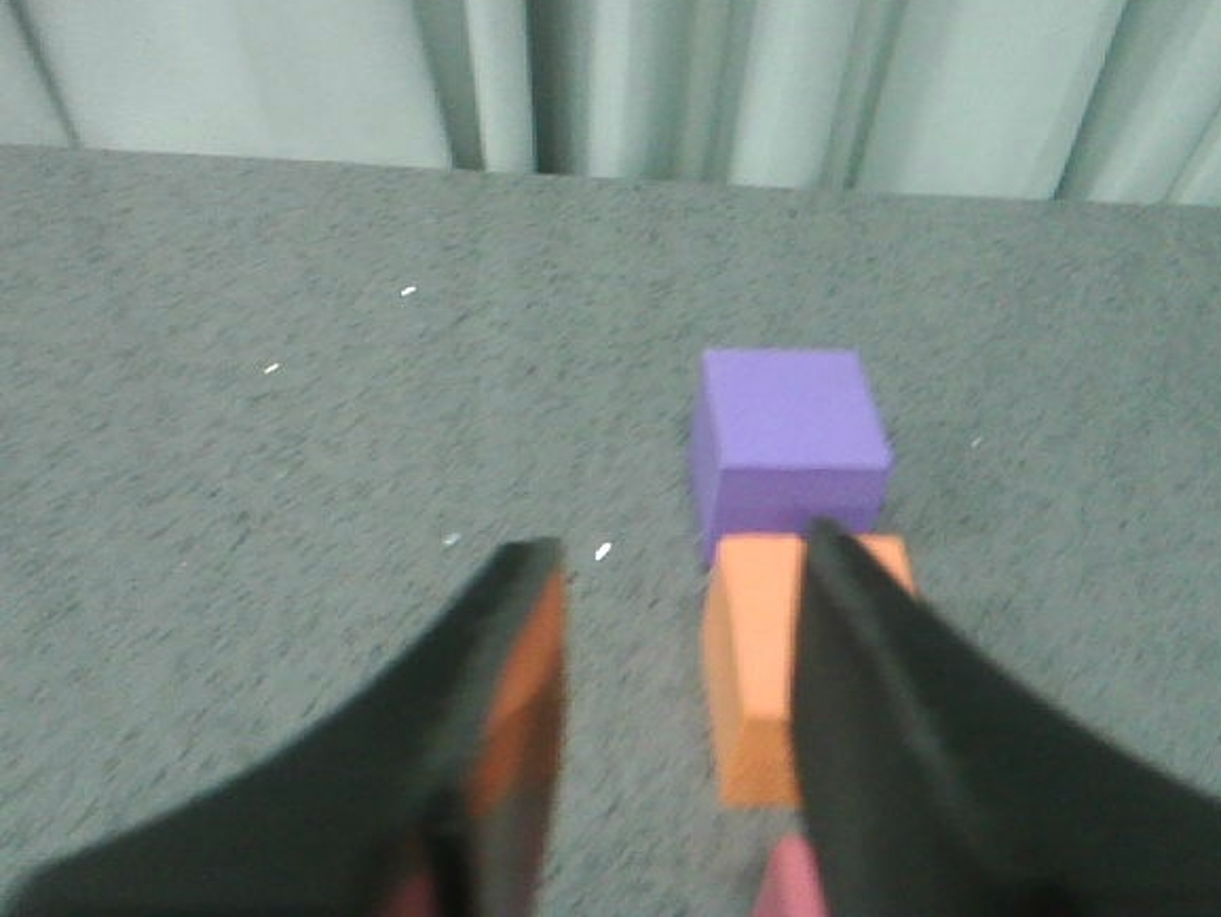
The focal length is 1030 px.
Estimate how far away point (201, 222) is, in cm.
52.1
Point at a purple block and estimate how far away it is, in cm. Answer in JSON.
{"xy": [791, 451], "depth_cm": 36.2}
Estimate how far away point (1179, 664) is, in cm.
38.2
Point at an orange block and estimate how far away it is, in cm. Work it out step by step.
Location: (757, 567)
Edge pixels: (748, 806), (755, 536)
Size in pixels = sqrt((755 - 748)^2 + (806 - 536)^2) = 270 px
Real size ≈ 8.4 cm
Depth = focal length * real size / size in pixels = 1030 * 8.4 / 270 = 32.0 cm
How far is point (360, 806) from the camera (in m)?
0.065
